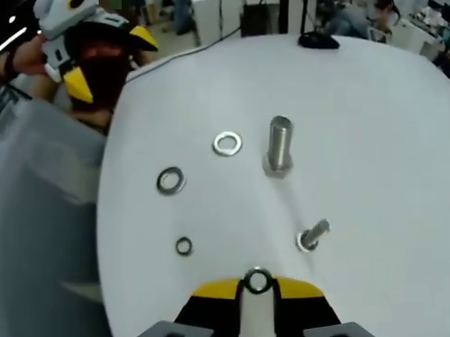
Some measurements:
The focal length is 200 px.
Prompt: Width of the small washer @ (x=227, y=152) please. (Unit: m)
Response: 0.035 m, roughly.

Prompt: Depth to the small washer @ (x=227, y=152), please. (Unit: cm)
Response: 22.2 cm.

